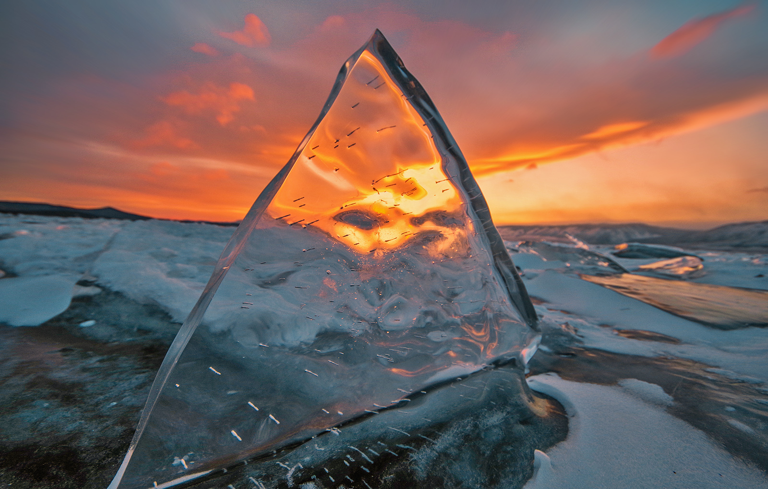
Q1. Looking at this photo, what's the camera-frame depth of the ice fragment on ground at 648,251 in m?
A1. 2.20 metres

